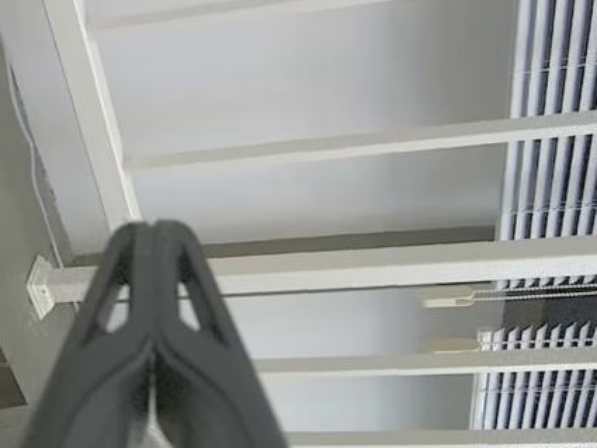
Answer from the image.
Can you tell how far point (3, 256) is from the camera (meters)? It's roughly 0.877 m from the lens.
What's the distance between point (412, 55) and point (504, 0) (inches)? About 5.4 in, straight-line.
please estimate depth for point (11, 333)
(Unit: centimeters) 88.6 cm from the camera.
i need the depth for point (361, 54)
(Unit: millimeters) I'd say 1054 mm.
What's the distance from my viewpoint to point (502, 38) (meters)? Close to 1.047 m.
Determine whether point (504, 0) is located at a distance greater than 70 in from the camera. no
